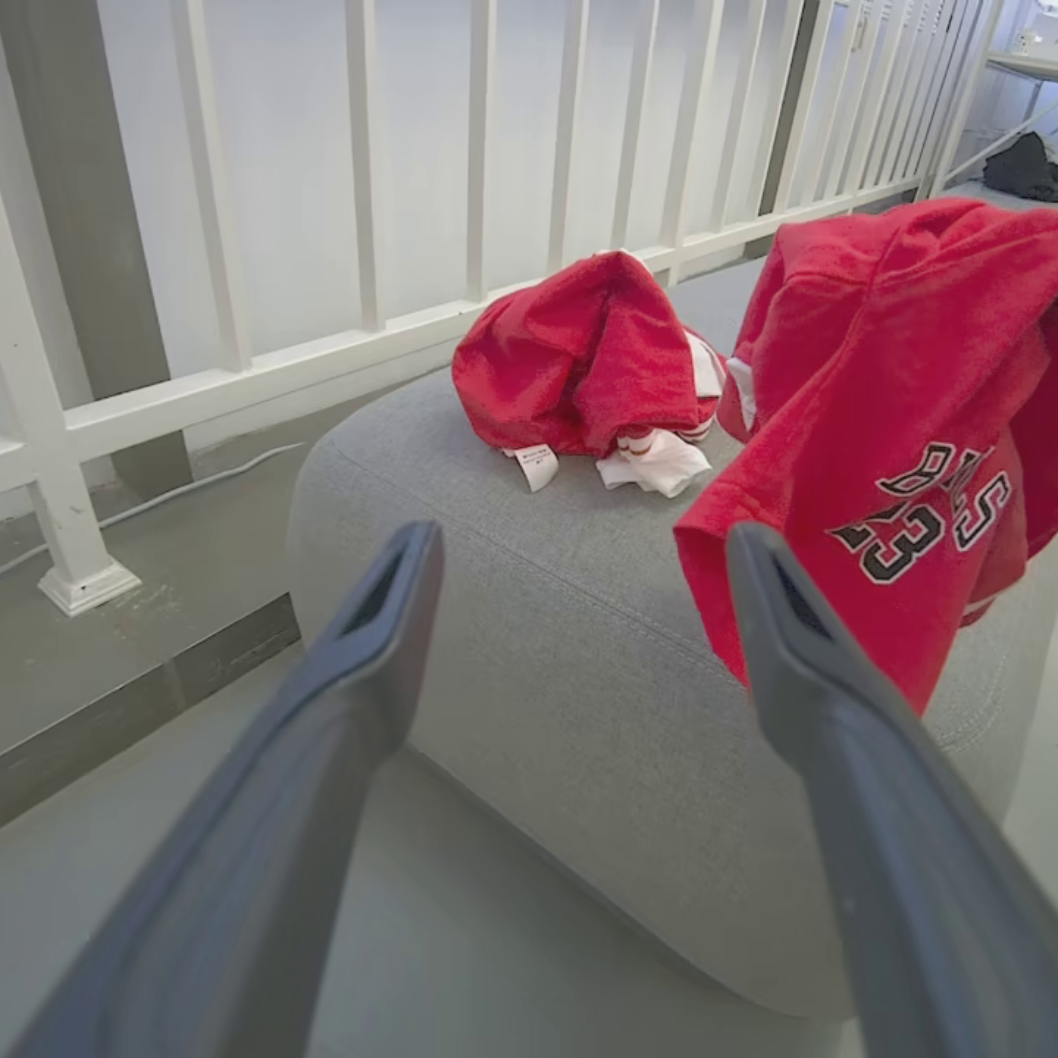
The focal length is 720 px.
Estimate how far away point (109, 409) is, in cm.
69.4
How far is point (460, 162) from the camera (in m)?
1.116
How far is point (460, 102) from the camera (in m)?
1.069
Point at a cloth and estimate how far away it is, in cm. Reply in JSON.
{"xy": [916, 357], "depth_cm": 22.4}
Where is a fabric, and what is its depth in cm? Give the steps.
Pixel: (589, 372)
Edge pixels: (457, 387), (695, 337)
Size in pixels = √((695 − 457)² + (387 − 337)²) = 243 px
True size ≈ 16.7 cm
Distance = focal length × true size ÷ size in pixels = 720 × 16.7 ÷ 243 = 49.5 cm
